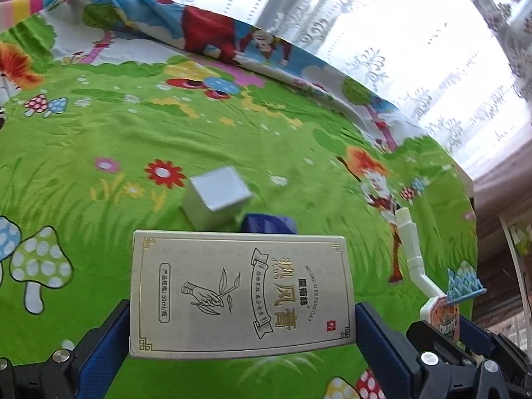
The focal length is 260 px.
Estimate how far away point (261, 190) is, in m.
0.272
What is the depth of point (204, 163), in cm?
26.1
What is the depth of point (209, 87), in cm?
33.7
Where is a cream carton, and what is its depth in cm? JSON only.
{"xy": [243, 294], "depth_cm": 9.7}
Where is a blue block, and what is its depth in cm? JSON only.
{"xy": [270, 225], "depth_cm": 22.1}
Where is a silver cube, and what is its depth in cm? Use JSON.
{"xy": [216, 196], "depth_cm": 19.5}
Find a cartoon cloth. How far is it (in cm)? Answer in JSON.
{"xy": [83, 148], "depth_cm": 21.1}
